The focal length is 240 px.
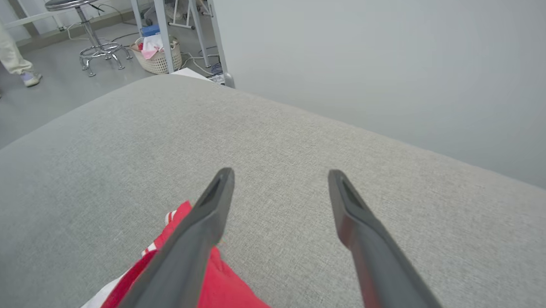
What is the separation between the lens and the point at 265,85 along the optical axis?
77.7 centimetres

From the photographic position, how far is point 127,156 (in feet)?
1.18

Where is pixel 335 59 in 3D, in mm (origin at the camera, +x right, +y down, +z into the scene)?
(152, -229, 572)

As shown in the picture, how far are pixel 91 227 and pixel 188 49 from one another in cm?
185.7

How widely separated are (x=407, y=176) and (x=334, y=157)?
9.5cm

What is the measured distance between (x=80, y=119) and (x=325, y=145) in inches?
19.14

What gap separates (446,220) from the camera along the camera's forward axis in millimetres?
251

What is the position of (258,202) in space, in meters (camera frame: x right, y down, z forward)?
(-0.018, 0.057, 0.278)

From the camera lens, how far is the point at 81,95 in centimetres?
153.7

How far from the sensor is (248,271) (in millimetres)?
223

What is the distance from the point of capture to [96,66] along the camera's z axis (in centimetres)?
185.2

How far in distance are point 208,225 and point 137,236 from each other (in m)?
0.23

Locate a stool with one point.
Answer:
[85,24]

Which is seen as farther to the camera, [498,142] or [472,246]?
[498,142]

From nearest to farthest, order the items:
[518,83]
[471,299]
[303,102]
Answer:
1. [471,299]
2. [518,83]
3. [303,102]

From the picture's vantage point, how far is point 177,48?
1491 millimetres

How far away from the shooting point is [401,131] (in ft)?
1.89

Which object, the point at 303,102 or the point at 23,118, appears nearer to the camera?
the point at 303,102

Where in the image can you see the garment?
(234, 289)
